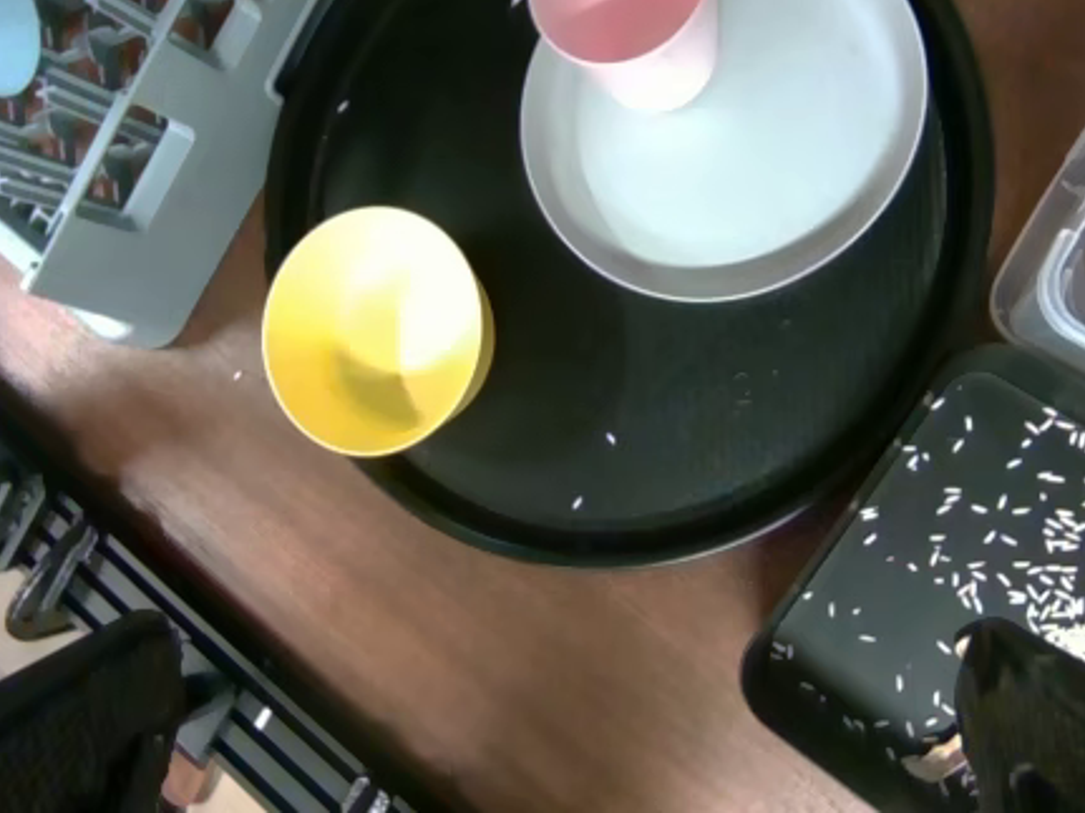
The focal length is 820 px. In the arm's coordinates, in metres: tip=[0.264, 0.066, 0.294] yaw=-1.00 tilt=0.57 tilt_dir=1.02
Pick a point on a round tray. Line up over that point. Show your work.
Round tray: pixel (668, 421)
Going straight down, the gripper lands at: (740, 483)
Error right in the picture ≈ -0.035 m
Error up in the picture ≈ 0.029 m
Picture right, in the arm's axes = (cos(yaw), sin(yaw)) = (cos(-1.00), sin(-1.00)) = (0.540, -0.841)
Picture up, in the arm's axes = (-sin(yaw), cos(yaw)) = (0.841, 0.540)
Move = error right × picture right + error up × picture up = -0.035 × (0.540, -0.841) + 0.029 × (0.841, 0.540) = (0.005, 0.045) m
Goal = tip + move = (0.264, 0.066) + (0.005, 0.045) = (0.269, 0.111) m
Distance to move = √(0.005² + 0.045²) = 0.045 m
Lined up to begin with (within 0.02 m)? 0.045 ≥ 0.02, so no
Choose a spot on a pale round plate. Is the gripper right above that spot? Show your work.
Pale round plate: pixel (708, 197)
Going straight down, the gripper lands at: (740, 483)
Error right in the picture ≈ -0.013 m
Error up in the picture ≈ 0.138 m
Picture right, in the arm's axes = (cos(yaw), sin(yaw)) = (cos(-1.00), sin(-1.00)) = (0.540, -0.841)
Picture up, in the arm's axes = (-sin(yaw), cos(yaw)) = (0.841, 0.540)
Move = error right × picture right + error up × picture up = -0.013 × (0.540, -0.841) + 0.138 × (0.841, 0.540) = (0.109, 0.085) m
Goal = tip + move = (0.264, 0.066) + (0.109, 0.085) = (0.373, 0.151) m
Distance to move = √(0.109² + 0.085²) = 0.138 m
Lined up (within 0.02 m)? 0.138 ≥ 0.02, so no
